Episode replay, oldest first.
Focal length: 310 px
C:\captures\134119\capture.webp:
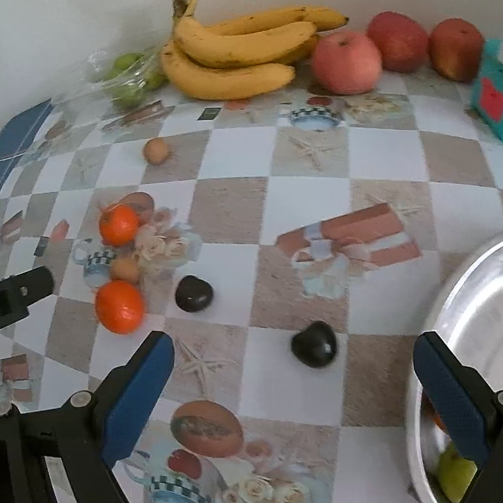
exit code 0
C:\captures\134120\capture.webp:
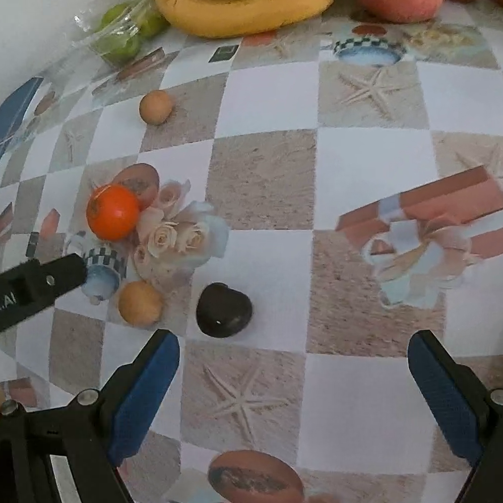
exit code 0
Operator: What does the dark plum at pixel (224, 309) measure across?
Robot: 2.6 centimeters.
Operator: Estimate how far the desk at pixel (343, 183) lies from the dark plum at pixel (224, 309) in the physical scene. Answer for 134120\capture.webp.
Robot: 8.8 centimeters.
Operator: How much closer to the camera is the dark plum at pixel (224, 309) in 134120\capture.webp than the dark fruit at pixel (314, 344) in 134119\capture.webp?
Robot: 3.7 centimeters.
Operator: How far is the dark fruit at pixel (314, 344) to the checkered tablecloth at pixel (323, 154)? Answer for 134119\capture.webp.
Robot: 16.0 centimeters.
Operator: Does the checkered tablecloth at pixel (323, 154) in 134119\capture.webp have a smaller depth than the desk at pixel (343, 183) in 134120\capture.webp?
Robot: No.
